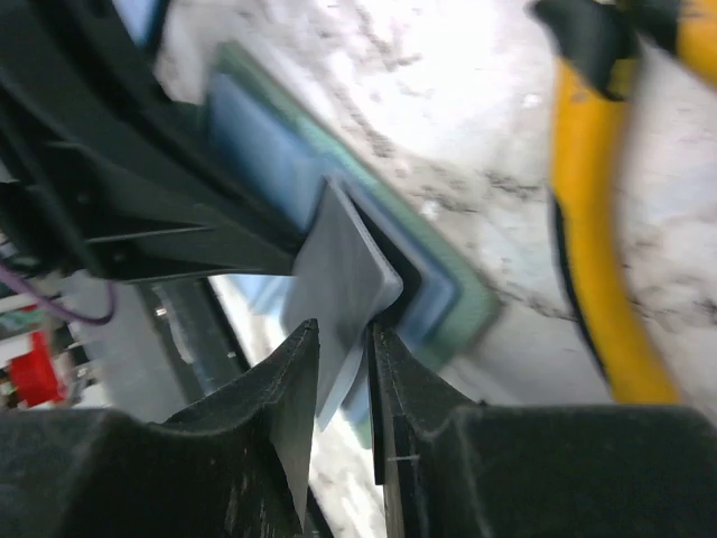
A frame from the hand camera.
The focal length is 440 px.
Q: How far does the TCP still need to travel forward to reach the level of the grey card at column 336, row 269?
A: 25 mm
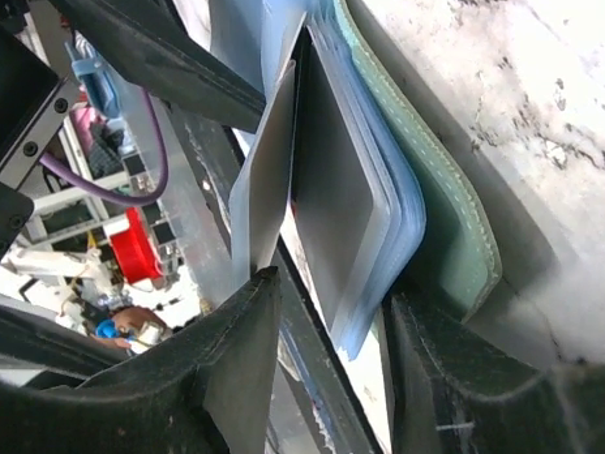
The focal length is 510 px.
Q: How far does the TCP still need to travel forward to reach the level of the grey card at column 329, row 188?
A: 17 mm
